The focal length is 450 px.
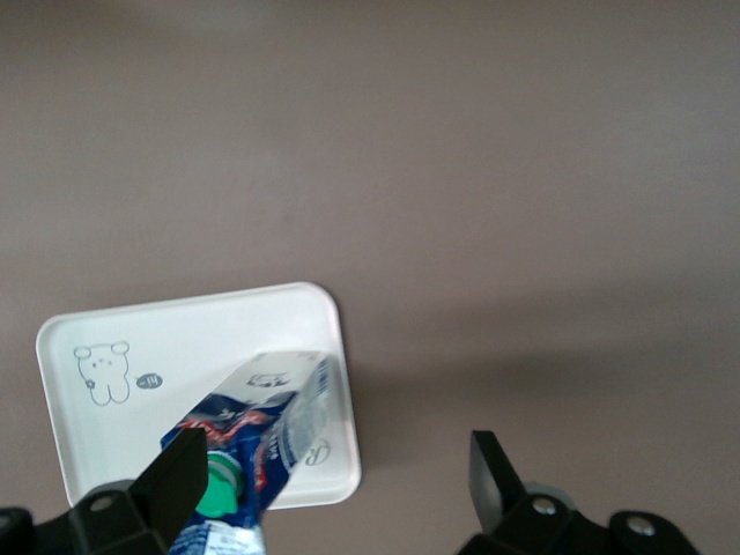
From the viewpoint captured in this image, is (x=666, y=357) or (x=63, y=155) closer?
(x=666, y=357)

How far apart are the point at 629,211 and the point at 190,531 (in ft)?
1.39

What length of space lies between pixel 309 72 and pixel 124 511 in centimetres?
39.9

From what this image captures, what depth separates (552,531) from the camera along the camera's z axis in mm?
96

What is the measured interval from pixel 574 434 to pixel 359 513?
22.6 centimetres

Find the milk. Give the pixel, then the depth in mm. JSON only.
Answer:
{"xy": [272, 421], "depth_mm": 289}

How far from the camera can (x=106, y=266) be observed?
44.8 cm

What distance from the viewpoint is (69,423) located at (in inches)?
18.31

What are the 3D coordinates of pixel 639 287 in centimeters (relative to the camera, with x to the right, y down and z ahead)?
(24.6, 0.7, 41.0)

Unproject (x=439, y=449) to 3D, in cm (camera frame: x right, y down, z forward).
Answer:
(6.6, 16.7, 43.7)

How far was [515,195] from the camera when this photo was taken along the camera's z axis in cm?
41.1

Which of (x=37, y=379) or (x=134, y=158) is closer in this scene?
(x=134, y=158)

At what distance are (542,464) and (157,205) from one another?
0.45 m

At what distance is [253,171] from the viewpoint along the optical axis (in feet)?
1.40

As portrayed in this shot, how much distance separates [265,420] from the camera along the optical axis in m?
0.29

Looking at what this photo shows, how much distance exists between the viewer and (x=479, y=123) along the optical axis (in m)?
0.41

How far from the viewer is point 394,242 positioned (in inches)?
16.67

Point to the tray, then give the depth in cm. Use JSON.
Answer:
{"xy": [175, 335], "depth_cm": 44.7}
